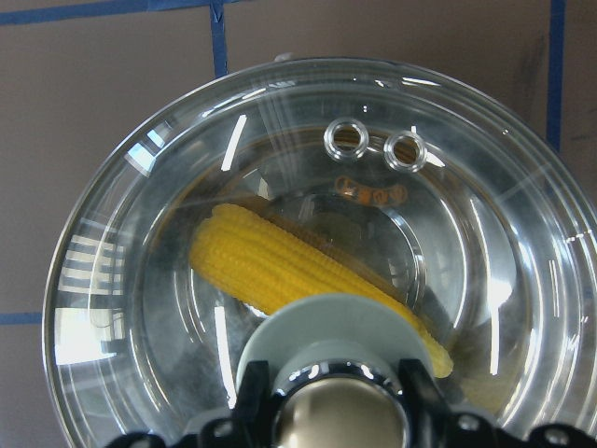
Operator: Find the distance between the spot at pixel (173, 137) and the camera. (Unit: inches) Tell me briefly.
Robot: It's about 7.6 in away.
Operator: Find the distance between the spot at pixel (101, 363) and the camera. (Unit: inches) Tell me briefly.
Robot: It's about 8.4 in away.
Operator: Find the distance between the spot at pixel (211, 264) and the camera. (Unit: inches) Tell me briefly.
Robot: It's about 9.7 in away.
Operator: Find the distance between the spot at pixel (326, 325) and the camera. (Unit: inches) Tell me briefly.
Robot: It's about 5.9 in away.
Operator: Find the distance between the spot at pixel (113, 232) and the camera. (Unit: inches) Tell me briefly.
Robot: It's about 8.0 in away.
